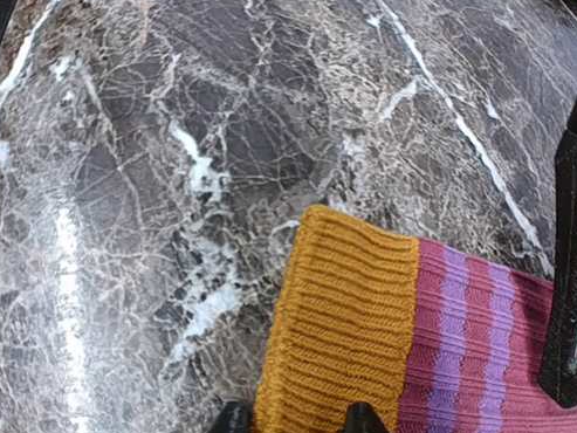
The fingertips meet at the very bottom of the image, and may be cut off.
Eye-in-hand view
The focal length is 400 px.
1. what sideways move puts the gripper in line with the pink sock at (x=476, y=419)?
2.1 inches right
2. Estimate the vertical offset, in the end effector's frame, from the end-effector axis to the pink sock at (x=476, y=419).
0.5 inches down
